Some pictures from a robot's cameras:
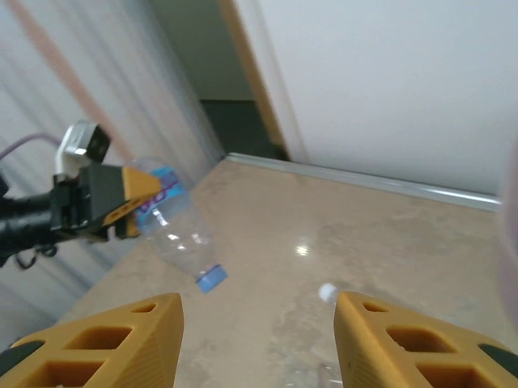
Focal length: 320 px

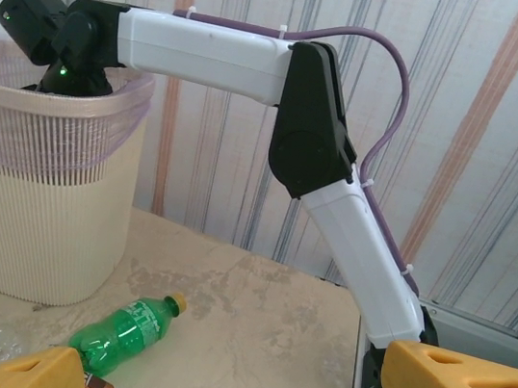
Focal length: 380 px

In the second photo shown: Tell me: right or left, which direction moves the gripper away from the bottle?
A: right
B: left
A
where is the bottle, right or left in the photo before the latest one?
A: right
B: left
B
